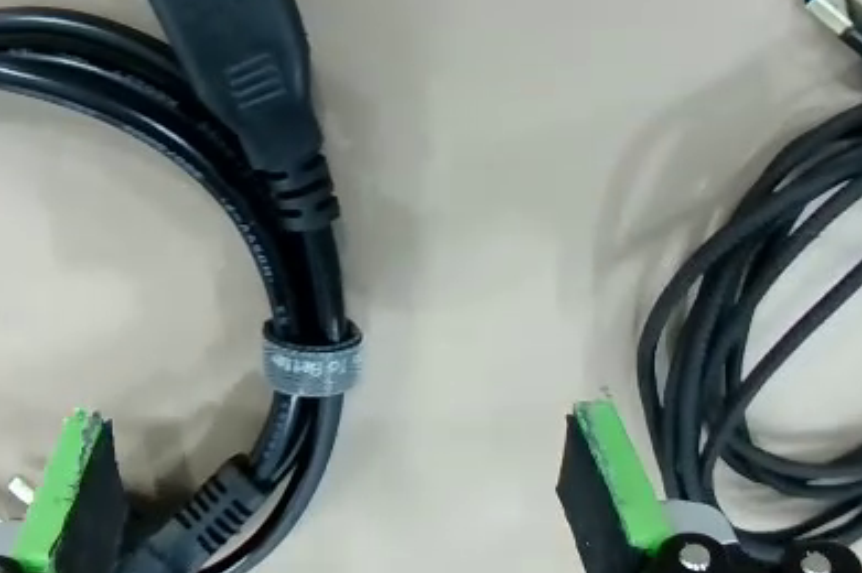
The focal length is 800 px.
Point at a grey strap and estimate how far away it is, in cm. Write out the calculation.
Position in the image: (296, 369)
Opposite edges: (265, 359), (360, 359)
Span in the image = 360 − 265 = 95 px
Physical span ≈ 2.0 cm
Depth = focal length × physical span / span in the image = 800 × 2.0 / 95 = 16.8 cm
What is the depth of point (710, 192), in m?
0.168
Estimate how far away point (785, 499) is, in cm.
20.4
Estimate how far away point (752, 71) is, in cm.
15.8
